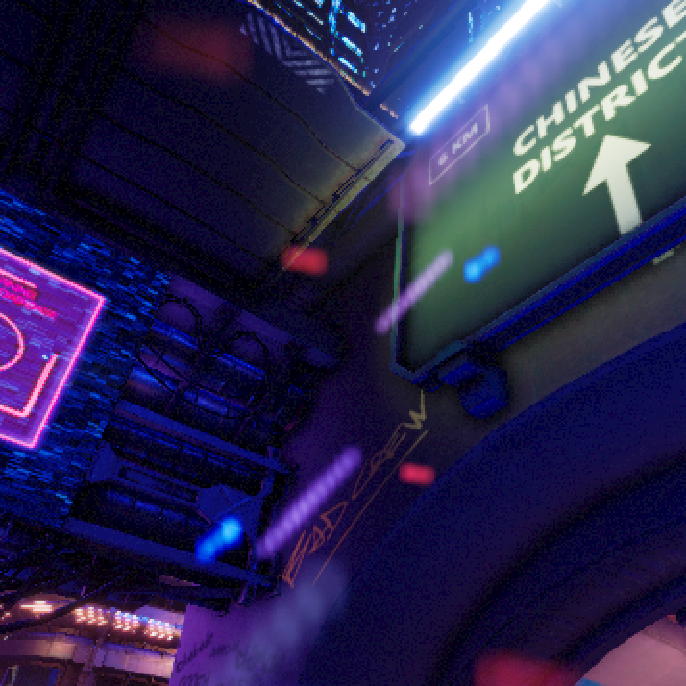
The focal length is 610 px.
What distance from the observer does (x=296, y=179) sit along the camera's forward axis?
993 centimetres

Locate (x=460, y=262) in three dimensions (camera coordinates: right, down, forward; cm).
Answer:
(177, -118, 921)

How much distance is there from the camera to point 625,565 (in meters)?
9.23

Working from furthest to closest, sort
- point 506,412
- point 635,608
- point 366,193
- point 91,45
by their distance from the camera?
point 91,45, point 366,193, point 635,608, point 506,412

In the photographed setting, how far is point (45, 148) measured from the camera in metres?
63.8

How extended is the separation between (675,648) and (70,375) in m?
12.4

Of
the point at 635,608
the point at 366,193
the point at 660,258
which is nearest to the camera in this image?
the point at 660,258

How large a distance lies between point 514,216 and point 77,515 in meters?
7.83

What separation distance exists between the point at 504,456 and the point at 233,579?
5147 mm

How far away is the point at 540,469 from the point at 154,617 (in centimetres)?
2816

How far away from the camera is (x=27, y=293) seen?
9433 millimetres

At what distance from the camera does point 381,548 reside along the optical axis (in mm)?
8839

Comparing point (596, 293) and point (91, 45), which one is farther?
point (91, 45)

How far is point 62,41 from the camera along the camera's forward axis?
863 centimetres

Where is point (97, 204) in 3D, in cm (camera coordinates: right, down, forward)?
(-396, -221, 1032)

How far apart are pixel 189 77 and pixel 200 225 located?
2566 millimetres

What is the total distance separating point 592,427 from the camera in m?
7.75

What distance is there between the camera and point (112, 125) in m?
9.52

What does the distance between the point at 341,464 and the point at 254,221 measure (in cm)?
441

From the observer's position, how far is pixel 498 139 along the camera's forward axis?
994cm

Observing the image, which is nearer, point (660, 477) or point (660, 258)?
point (660, 258)

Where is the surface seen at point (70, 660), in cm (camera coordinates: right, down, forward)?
(-1241, 1455, 2777)

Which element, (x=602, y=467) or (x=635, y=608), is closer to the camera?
(x=602, y=467)
